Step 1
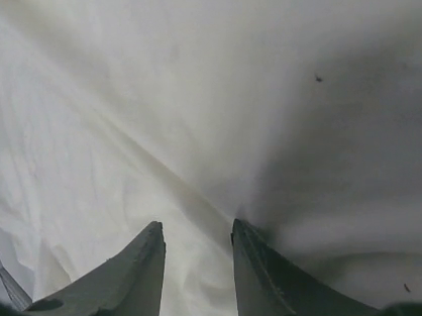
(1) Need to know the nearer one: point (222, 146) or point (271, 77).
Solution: point (271, 77)
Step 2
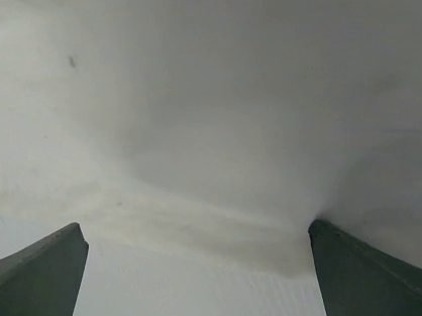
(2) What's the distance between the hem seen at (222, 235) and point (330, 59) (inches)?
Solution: 3.7 inches
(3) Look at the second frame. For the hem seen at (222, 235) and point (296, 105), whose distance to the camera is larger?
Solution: the hem seen at (222, 235)
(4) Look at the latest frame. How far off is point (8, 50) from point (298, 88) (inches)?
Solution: 4.9 inches
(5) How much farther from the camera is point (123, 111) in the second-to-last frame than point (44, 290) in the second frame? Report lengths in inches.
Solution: 3.0 inches
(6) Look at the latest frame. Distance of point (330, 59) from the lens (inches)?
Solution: 4.3 inches
